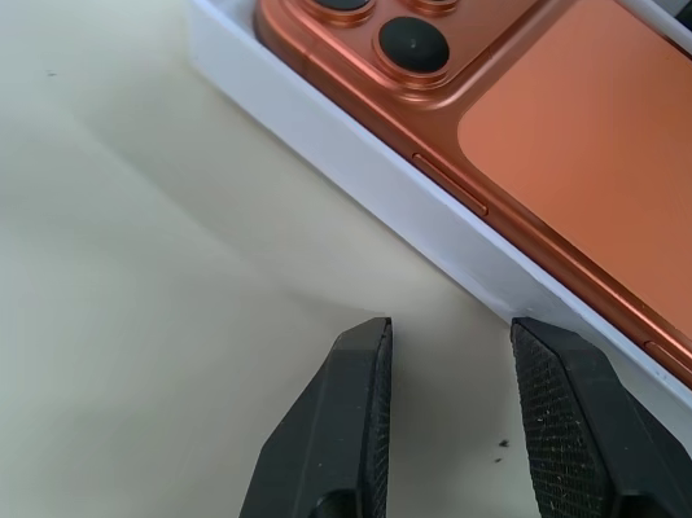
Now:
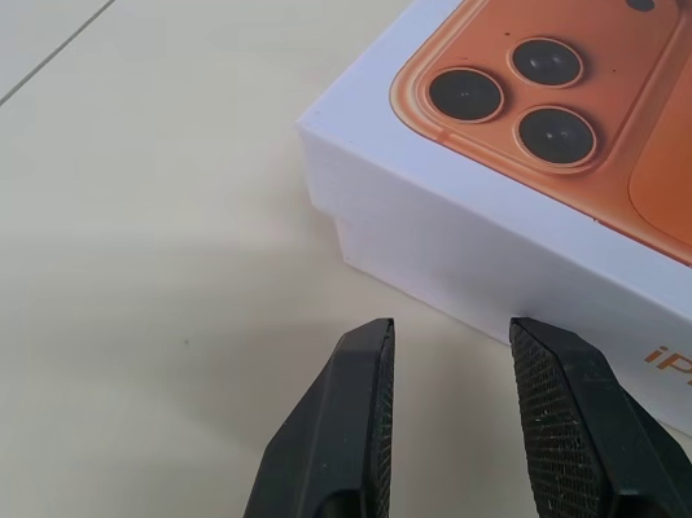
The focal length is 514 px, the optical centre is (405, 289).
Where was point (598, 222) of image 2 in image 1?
moved
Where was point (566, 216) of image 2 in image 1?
moved
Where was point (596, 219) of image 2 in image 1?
moved
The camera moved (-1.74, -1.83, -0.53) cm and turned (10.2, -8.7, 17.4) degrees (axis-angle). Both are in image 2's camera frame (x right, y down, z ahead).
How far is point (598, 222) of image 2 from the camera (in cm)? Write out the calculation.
In image 1: it moved, so can't triangulate
Depth: about 8.7 cm
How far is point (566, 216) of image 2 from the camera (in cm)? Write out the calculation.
In image 1: it moved, so can't triangulate
Depth: about 8.7 cm
